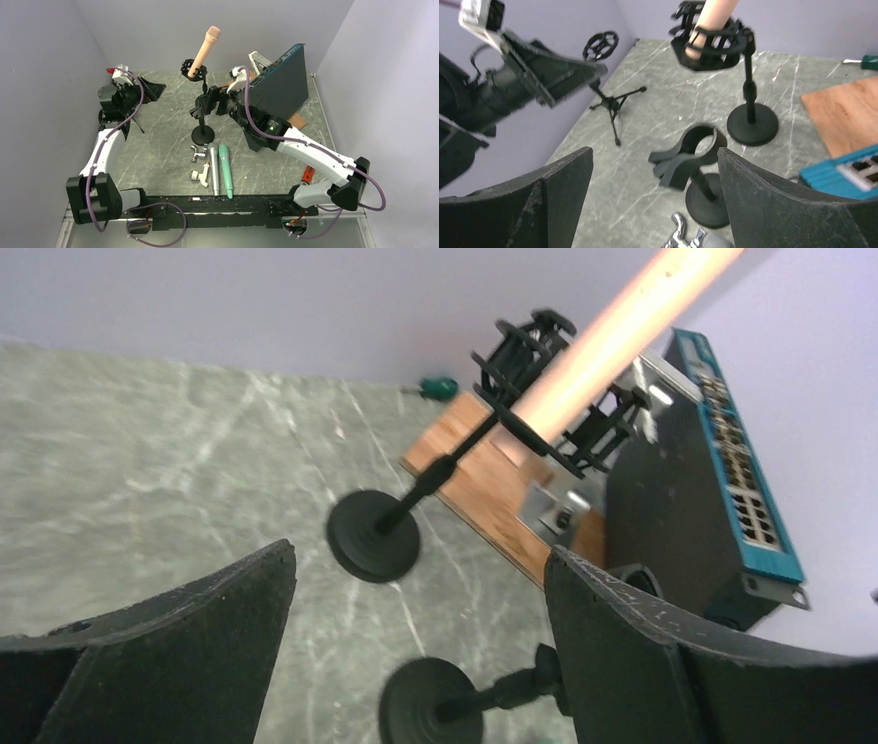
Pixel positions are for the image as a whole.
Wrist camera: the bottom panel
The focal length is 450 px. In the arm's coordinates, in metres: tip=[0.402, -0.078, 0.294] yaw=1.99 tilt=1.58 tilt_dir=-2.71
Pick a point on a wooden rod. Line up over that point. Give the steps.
Wooden rod: at (619, 339)
Going straight down, the gripper lands at: (235, 724)
Gap right in the picture: about 0.090 m
Gap up in the picture: about 0.140 m
Picture right, in the arm's axes = (cos(yaw), sin(yaw)) = (cos(1.99), sin(1.99)) = (-0.407, 0.913)
Picture up, in the arm's axes = (-sin(yaw), cos(yaw)) = (-0.913, -0.407)
Move = gap right * picture right + gap up * picture up = 0.090 * (-0.407, 0.913) + 0.140 * (-0.913, -0.407) = (-0.164, 0.025) m
New position = tip + move = (0.402, -0.078) + (-0.164, 0.025) = (0.238, -0.053) m
Distance to move = sqrt((-0.164)^2 + 0.025^2) = 0.166 m
Lined up before the move (within 0.02 m)? 0.166 >= 0.02, so no
